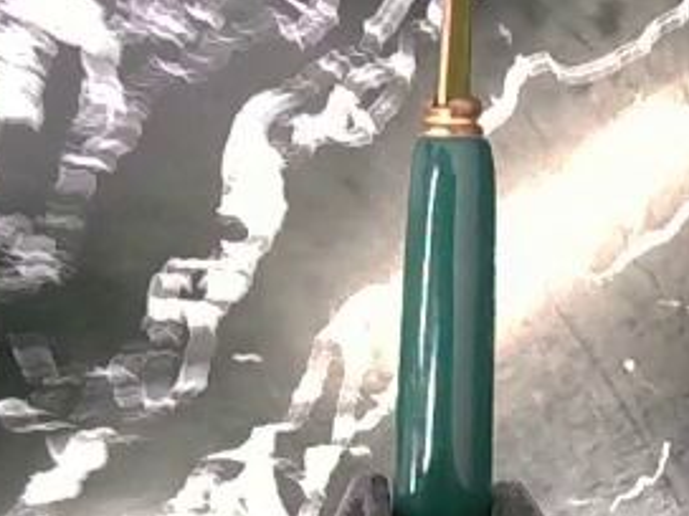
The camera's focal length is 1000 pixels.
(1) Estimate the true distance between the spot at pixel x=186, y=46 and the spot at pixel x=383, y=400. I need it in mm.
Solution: I'd say 106 mm.
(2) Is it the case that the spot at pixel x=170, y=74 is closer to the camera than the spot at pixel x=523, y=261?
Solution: No
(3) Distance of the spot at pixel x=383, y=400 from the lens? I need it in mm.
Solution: Roughly 234 mm from the viewpoint.
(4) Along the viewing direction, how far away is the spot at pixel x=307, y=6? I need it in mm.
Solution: I'd say 246 mm.
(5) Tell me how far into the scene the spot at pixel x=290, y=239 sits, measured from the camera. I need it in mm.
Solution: About 250 mm.
